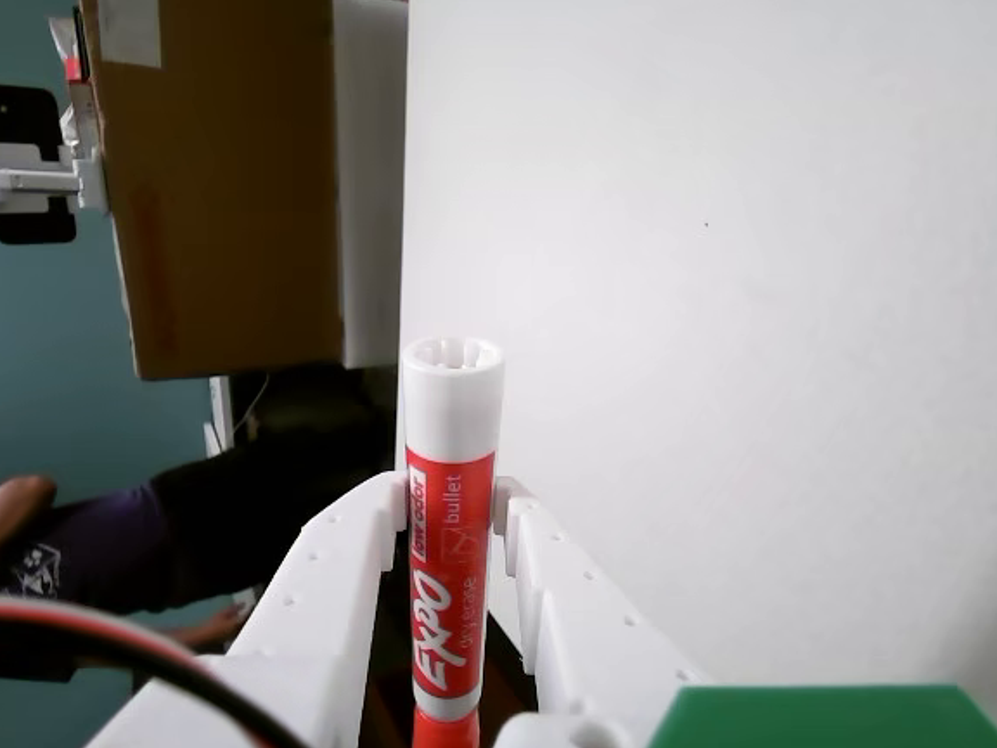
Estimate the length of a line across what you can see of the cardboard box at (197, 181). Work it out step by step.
Physical span ≈ 23.7 cm
Edges: (106, 185), (334, 176)
Apparent span = √((334 − 106)² + (185 − 176)²) = 228 px
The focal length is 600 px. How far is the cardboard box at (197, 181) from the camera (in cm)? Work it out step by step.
Distance = focal length × physical span ÷ apparent span = 600 × 23.7 ÷ 228 = 62.4 cm
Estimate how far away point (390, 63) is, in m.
0.673
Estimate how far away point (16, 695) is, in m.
2.175
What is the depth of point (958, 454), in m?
0.172
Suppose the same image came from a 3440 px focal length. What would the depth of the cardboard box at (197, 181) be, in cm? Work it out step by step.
Distance = focal length × physical span ÷ apparent span = 3440 × 23.7 ÷ 228 = 357.6 cm
